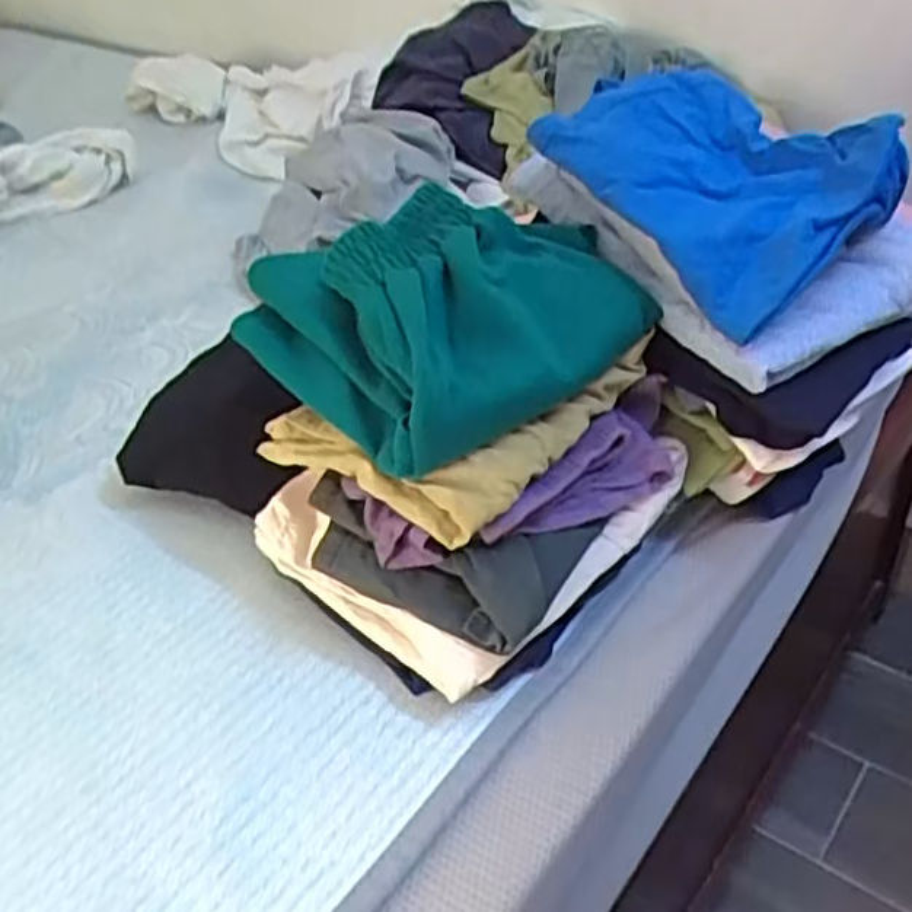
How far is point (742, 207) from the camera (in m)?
0.520
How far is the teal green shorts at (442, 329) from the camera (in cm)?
53.7
